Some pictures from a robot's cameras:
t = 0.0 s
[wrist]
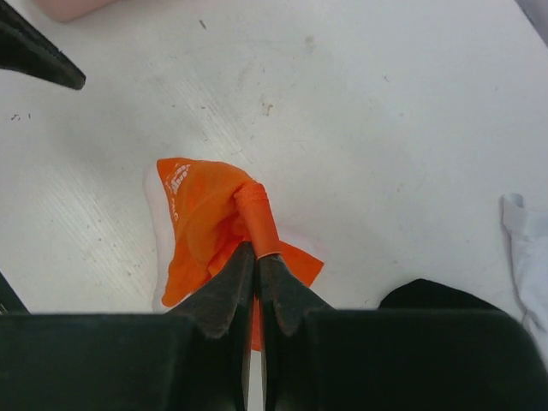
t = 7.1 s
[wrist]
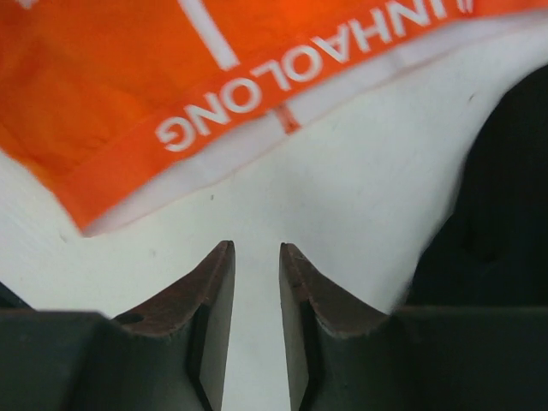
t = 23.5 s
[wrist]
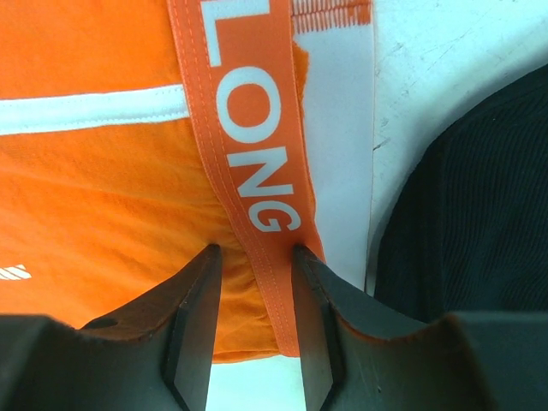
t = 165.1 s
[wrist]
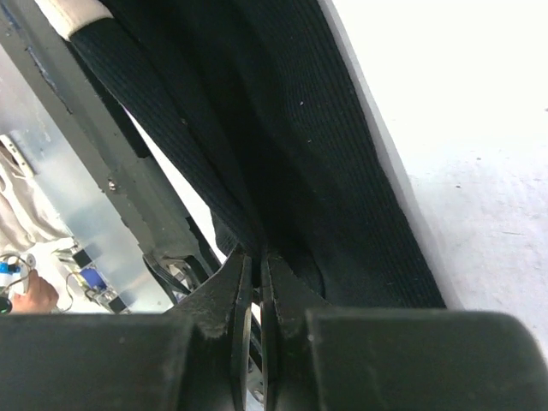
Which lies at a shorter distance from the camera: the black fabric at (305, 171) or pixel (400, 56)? pixel (400, 56)
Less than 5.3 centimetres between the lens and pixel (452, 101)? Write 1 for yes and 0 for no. 0
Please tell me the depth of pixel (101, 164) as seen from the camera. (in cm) 33.8 centimetres
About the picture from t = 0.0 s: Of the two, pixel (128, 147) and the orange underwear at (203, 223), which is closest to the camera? the orange underwear at (203, 223)
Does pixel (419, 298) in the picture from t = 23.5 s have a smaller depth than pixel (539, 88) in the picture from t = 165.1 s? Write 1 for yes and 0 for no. 0
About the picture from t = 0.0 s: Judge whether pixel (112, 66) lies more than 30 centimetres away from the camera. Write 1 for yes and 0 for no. 1
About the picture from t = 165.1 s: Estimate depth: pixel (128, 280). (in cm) 58.0 centimetres
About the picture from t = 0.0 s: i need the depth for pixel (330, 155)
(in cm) 44.5 centimetres
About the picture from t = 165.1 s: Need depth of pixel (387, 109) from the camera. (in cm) 11.8 centimetres
